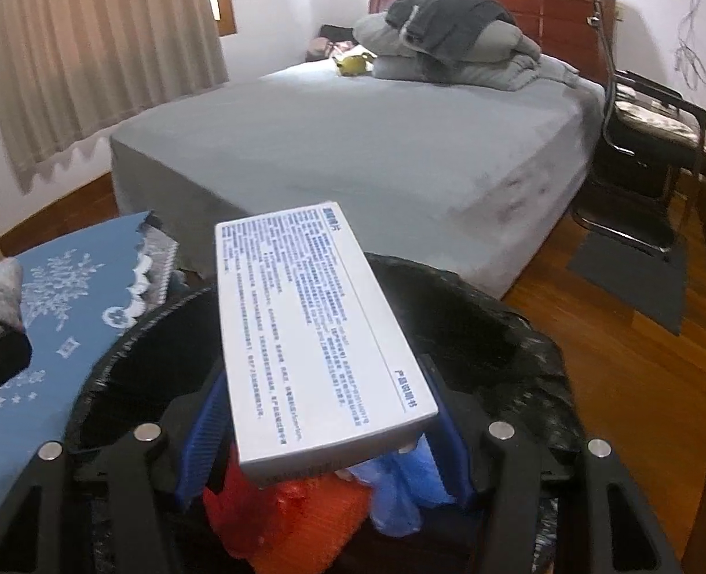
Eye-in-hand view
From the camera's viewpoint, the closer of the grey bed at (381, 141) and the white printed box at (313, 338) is the white printed box.
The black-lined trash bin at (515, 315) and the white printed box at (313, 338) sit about 18 cm from each other.
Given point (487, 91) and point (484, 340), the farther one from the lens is point (487, 91).
